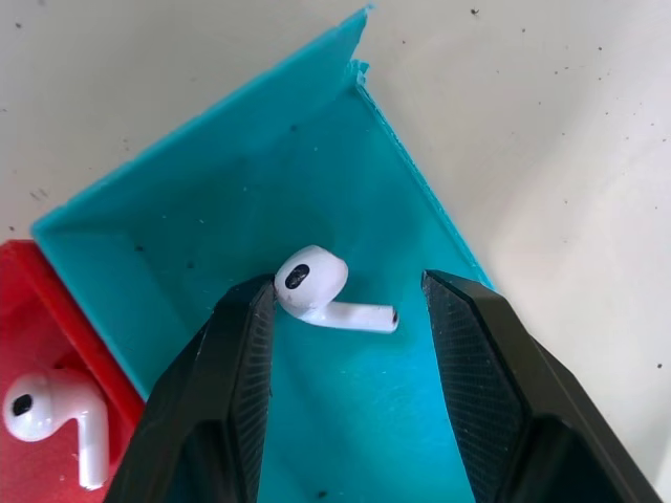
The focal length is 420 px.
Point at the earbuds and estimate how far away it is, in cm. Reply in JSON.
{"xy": [314, 285], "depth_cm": 9.4}
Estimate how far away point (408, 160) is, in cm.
11.0
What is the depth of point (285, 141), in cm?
10.7
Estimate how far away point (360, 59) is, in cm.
11.0
